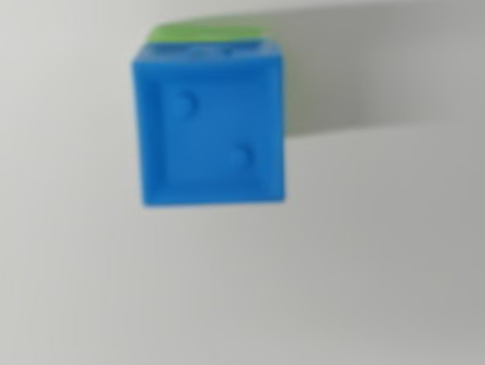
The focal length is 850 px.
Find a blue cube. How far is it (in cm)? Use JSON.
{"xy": [210, 98], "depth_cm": 30.4}
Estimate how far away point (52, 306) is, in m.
0.436
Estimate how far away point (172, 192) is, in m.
0.310
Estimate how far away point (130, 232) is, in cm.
42.4
